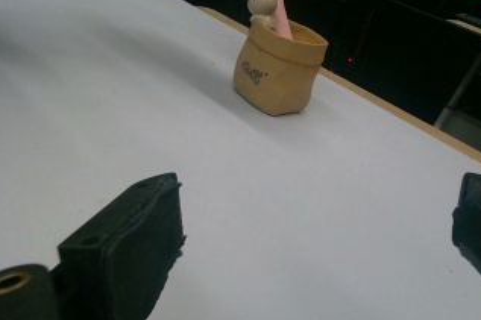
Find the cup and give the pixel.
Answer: (278, 65)
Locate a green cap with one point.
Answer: no green cap in view
